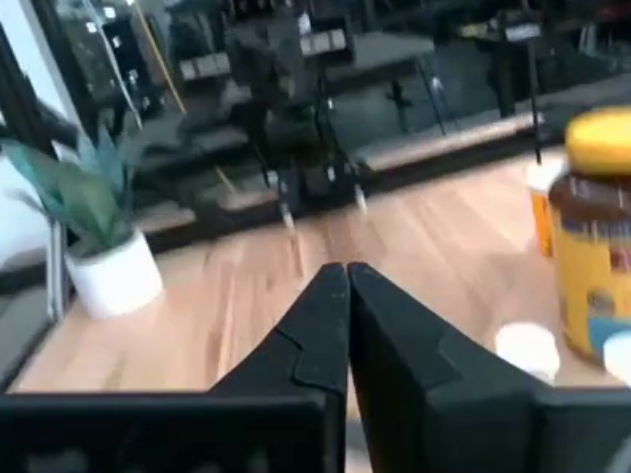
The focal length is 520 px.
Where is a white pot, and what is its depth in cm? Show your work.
Pixel: (118, 279)
Endpoints: (77, 290), (155, 265)
Size in pixels = √((155 - 77)² + (290 - 265)²) = 82 px
True size ≈ 9.2 cm
Distance from the camera = focal length × true size / size in pixels = 520 × 9.2 / 82 = 58.3 cm
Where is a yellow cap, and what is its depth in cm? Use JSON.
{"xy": [620, 136], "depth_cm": 25.0}
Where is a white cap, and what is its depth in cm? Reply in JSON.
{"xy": [525, 340], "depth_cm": 23.8}
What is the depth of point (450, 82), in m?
3.40
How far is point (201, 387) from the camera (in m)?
0.44
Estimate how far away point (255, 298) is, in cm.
56.2
